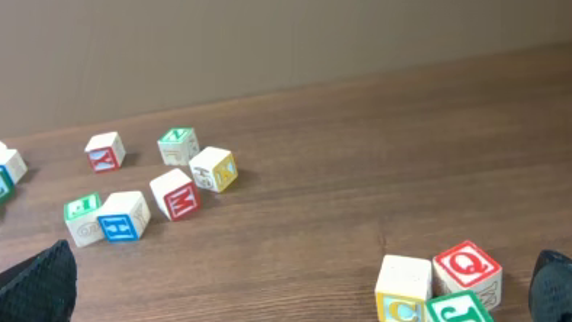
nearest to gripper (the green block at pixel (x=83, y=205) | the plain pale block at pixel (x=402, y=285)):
The plain pale block.
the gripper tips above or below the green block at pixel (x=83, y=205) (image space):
Below.
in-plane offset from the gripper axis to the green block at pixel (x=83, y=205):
194 mm to the left and 183 mm down.
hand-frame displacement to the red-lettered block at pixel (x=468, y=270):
98 mm to the right, 139 mm down and 143 mm forward.
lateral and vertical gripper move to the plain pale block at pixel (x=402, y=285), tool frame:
59 mm to the right and 146 mm down.
